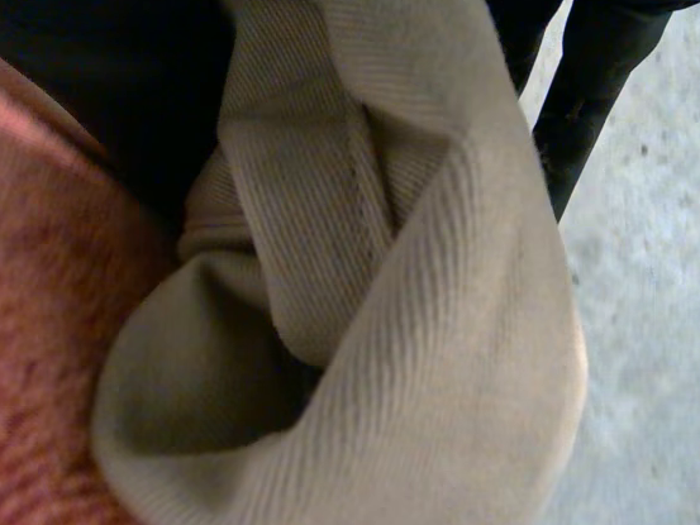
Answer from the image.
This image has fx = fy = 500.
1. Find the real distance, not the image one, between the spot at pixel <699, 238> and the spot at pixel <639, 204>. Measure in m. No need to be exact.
roughly 0.06 metres
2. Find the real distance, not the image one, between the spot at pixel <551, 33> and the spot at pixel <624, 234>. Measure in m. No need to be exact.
roughly 0.21 metres
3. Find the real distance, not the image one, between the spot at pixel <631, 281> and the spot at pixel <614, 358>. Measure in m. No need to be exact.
roughly 0.08 metres
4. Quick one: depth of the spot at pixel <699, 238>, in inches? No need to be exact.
About 18 inches from the camera.
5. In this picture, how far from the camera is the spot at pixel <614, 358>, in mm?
It's 470 millimetres away.
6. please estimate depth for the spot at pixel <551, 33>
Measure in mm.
I'd say 489 millimetres.
